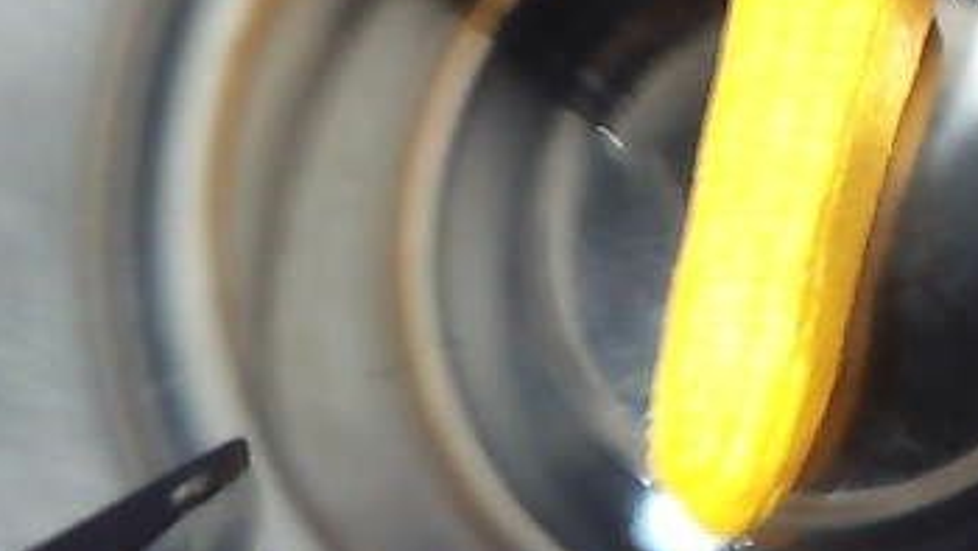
Left/right offset of the corn with respect to the end effector?
=> 0.031 m right
Does the steamer lie left or right of the jaws?
=> left
How much more must the gripper move forward for its fingers to be level with the corn?
=> 0.108 m
i need the depth for the steamer
=> 0.241 m
